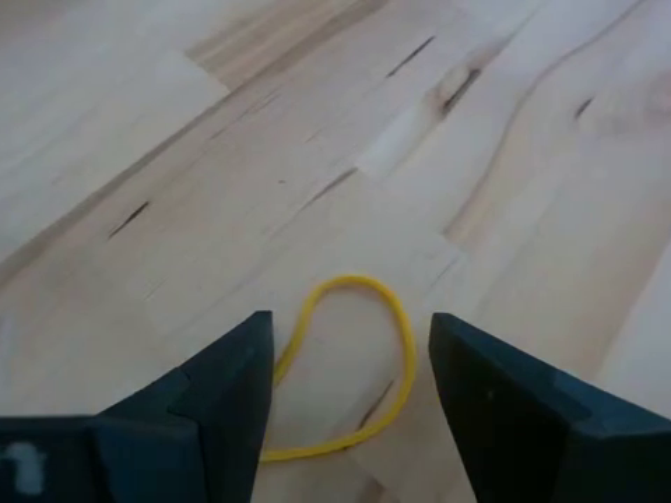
Question: Which is closer: the spot at pixel column 141, row 309, the spot at pixel column 443, row 148?
Answer: The spot at pixel column 141, row 309 and the spot at pixel column 443, row 148 differ in depth, and the closer of them is the spot at pixel column 141, row 309.

Question: Given the spot at pixel column 262, row 323 and the spot at pixel column 269, row 250, return the one closer to the camera.
Answer: Looking at the spot at pixel column 262, row 323 and the spot at pixel column 269, row 250, what sits nearer the lens is the spot at pixel column 262, row 323.

Question: Please compare the spot at pixel column 207, row 70 and the spot at pixel column 424, row 412 and say which is nearer to the camera.
Answer: Comparing how far the spot at pixel column 207, row 70 and the spot at pixel column 424, row 412 are from the camera, the nearer is the spot at pixel column 424, row 412.

